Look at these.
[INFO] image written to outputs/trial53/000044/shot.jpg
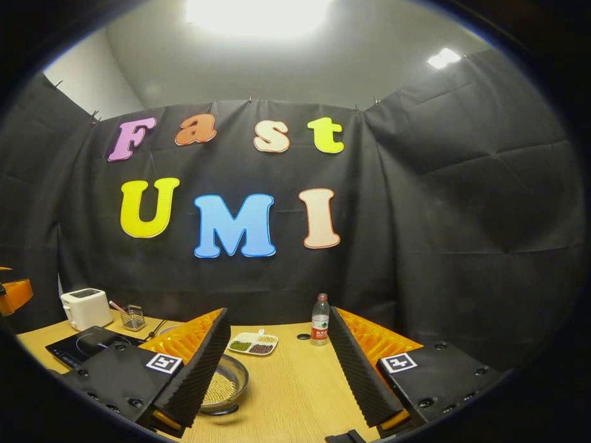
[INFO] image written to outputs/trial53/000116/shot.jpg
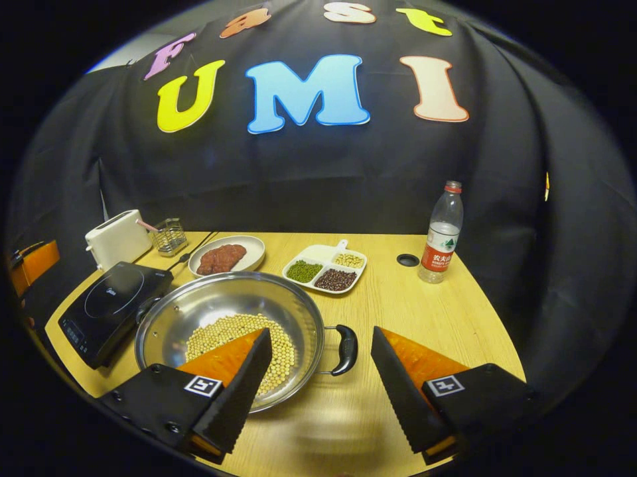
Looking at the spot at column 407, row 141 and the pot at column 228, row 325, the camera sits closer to the pot at column 228, row 325.
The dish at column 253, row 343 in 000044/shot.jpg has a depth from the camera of 584 mm.
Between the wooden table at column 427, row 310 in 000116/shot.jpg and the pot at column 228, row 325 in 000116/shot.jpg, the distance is 345 mm.
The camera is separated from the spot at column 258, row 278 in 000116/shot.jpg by 351 mm.
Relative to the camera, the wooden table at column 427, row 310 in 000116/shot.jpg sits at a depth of 323 mm.
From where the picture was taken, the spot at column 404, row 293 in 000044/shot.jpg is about 708 mm away.
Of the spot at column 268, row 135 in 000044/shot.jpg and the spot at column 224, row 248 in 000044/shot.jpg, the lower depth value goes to the spot at column 224, row 248 in 000044/shot.jpg.
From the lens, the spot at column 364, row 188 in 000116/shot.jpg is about 597 mm away.
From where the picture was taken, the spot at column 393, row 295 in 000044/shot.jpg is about 825 mm away.
